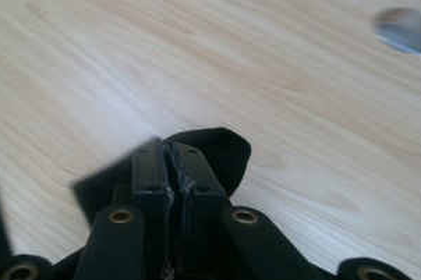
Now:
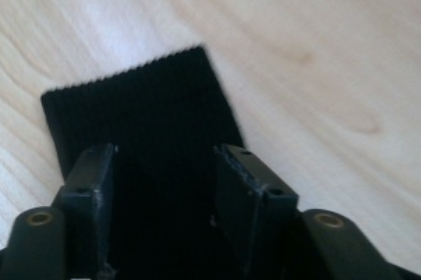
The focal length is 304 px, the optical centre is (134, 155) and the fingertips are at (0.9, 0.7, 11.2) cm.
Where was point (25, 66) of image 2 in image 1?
[61, 171]
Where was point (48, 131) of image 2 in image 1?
[80, 207]
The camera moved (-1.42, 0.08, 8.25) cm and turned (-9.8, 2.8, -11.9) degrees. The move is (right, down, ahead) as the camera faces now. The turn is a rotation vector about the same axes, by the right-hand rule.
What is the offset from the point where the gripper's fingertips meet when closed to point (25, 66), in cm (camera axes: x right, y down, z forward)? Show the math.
Same point in image 1: (61, 171)
Lens distortion: small
With the camera's turn undone = (61, 171) rotated by (9.8, -2.8, 11.9) degrees = (48, 102)
Parallax in y = 102 - 66 = 36 px
Pixels from centre = 102 - 155 = -53 px
Depth = (focal length · move down - pixels from centre · move ahead) / parallax = (304 · 0.08 - (-53) · 8.25) / 36 = (24.32 - (-437.25)) / 36 = 461.57 / 36 = 12.8 cm
Right of the camera = (x - centre x) · depth / focal length = (25 - 134) · 12.8 / 304 = -4.6 cm
Down from the camera = (y - centre y) · depth / focal length = (66 - 155) · 12.8 / 304 = -3.7 cm
From the fingertips = (right, down, depth) - fingertips = (-4.6, -3.7, 12.8) - (0.9, 0.7, 11.2) = (-5.5, -4.4, 1.6) cm
Would the fingertips close on that exact spot? no
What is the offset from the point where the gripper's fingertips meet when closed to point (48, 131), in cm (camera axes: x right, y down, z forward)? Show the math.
Same point in image 1: (80, 207)
Lens distortion: small
With the camera's turn undone = (80, 207) rotated by (9.8, -2.8, 11.9) degrees = (61, 141)
Parallax in x = 61 - 48 = 13 px
Pixels from centre = 61 - 134 = -73 px
Depth = (focal length · move right - pixels from centre · move ahead) / parallax = (304 · (-1.42) - (-73) · 8.25) / 13 = (-431.68 - (-602.25)) / 13 = 170.57 / 13 = 13.1 cm
Right of the camera = (x - centre x) · depth / focal length = (48 - 134) · 13.1 / 304 = -3.7 cm
Down from the camera = (y - centre y) · depth / focal length = (131 - 155) · 13.1 / 304 = -1.0 cm
From the fingertips = (right, down, depth) - fingertips = (-3.7, -1.0, 13.1) - (0.9, 0.7, 11.2) = (-4.6, -1.7, 1.9) cm
Would the fingertips close on that exact spot? no
